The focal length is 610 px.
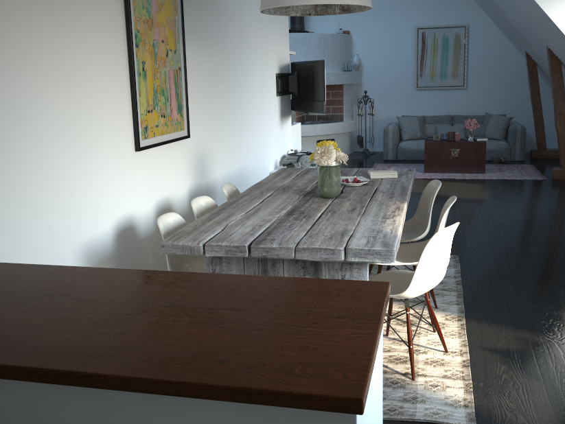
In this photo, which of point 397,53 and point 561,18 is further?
point 397,53

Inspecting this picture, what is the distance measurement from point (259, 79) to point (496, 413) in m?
4.34

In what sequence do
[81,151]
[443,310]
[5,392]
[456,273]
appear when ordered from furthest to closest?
[456,273], [443,310], [81,151], [5,392]

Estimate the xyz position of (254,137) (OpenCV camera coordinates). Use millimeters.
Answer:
(-285, -758, 6174)

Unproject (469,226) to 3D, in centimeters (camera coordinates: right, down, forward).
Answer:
(190, 15, 616)

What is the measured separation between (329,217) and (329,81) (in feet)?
26.7

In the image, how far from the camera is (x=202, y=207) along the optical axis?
394cm

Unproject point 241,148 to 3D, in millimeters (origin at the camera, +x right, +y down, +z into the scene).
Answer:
(-391, -604, 5775)

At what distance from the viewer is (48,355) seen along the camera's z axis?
1.49 m

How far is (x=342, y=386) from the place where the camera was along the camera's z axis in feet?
4.23

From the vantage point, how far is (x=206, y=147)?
16.2 feet

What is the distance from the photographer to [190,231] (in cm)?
316

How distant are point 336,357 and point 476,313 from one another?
2821 millimetres

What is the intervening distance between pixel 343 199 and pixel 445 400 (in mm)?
1372

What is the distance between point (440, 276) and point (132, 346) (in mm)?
2047

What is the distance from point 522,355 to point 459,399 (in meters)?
0.65

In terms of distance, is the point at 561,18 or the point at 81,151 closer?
the point at 81,151

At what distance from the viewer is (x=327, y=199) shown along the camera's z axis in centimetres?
384

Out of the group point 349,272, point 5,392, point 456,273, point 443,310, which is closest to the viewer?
point 5,392

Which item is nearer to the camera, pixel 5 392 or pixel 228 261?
pixel 5 392

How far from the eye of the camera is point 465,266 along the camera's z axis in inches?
194

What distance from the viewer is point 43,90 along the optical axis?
288cm

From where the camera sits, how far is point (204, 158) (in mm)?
4887
